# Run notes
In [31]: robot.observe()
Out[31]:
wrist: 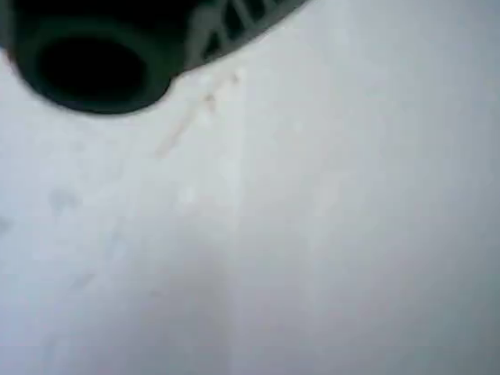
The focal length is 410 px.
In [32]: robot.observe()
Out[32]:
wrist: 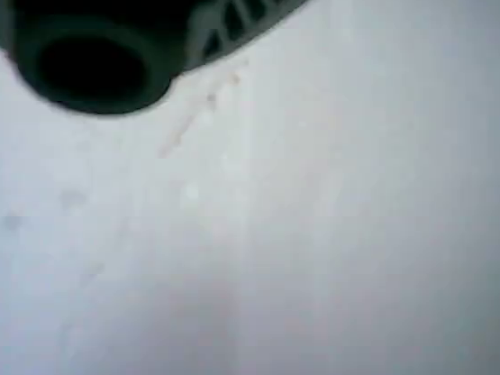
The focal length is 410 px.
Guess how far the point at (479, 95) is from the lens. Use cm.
Depth: 20.2 centimetres.
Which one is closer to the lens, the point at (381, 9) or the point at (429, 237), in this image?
Going with the point at (381, 9).
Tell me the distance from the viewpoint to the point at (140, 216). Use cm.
Approximately 21.2 centimetres.
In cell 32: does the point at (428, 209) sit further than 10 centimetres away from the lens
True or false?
true
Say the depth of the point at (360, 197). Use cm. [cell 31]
I'd say 20.4 centimetres.
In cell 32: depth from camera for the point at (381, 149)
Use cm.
About 20.7 centimetres from the camera.
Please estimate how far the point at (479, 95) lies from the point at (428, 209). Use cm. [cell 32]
6.1 centimetres or so.
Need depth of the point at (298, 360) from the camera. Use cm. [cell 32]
I'd say 23.5 centimetres.
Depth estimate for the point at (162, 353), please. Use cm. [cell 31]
About 22.4 centimetres.
